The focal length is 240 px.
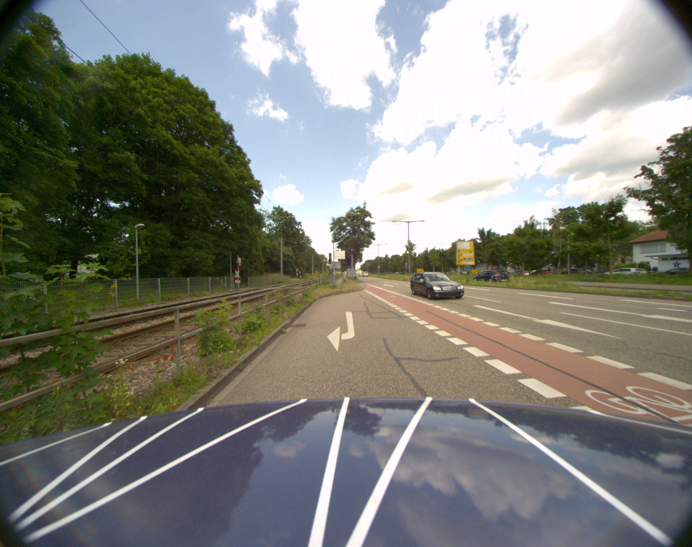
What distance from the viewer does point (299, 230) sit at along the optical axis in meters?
65.6

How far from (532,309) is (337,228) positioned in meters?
32.6

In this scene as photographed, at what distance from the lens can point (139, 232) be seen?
647 inches

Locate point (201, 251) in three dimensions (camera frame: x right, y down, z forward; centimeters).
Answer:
(-1232, -207, 2054)

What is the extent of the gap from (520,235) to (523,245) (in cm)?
269

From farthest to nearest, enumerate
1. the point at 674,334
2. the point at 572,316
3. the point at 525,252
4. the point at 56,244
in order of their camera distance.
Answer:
the point at 525,252 → the point at 56,244 → the point at 572,316 → the point at 674,334

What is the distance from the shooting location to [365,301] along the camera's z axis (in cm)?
1366

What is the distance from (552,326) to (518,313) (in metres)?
2.07

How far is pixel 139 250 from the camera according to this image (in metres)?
16.0

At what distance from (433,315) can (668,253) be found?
199 ft

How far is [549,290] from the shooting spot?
1470cm

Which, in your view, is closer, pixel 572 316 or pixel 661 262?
pixel 572 316

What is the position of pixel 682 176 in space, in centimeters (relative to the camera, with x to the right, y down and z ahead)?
(3177, -943, 2302)

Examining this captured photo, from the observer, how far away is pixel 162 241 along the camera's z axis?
17701 mm

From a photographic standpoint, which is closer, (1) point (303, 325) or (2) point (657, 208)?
(1) point (303, 325)

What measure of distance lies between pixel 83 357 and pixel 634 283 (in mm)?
32325

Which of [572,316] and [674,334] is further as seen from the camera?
[572,316]

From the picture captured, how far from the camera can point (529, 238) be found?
1327 inches

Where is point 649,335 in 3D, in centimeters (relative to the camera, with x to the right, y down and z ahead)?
(688, 135, 554)

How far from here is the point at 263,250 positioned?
140ft

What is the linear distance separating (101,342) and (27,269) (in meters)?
14.6

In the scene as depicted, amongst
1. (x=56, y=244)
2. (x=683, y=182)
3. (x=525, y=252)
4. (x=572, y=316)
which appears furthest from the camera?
(x=525, y=252)

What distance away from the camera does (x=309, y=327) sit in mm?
7698
